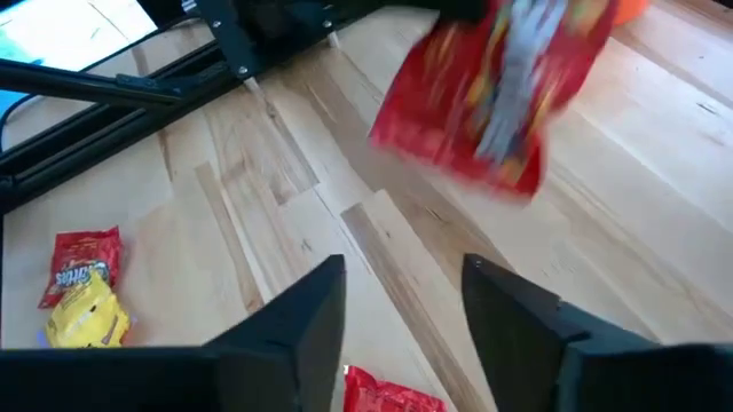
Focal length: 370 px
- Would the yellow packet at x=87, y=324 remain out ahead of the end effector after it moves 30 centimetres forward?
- No
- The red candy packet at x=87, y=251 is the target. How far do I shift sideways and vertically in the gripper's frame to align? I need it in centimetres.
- The gripper should go 27.3 centimetres left and 10.1 centimetres down.
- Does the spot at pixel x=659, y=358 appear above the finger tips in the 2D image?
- No.
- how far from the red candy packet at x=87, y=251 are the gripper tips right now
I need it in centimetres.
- I'd put it at 35.6 centimetres.
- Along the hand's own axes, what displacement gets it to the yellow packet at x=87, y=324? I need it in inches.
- Measured from the fingertips in the tool frame, the yellow packet at x=87, y=324 lies 9.7 inches left, 5.5 inches down and 6.0 inches forward.
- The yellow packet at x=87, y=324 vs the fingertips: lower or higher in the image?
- In the image, the yellow packet at x=87, y=324 appears lower than the fingertips.
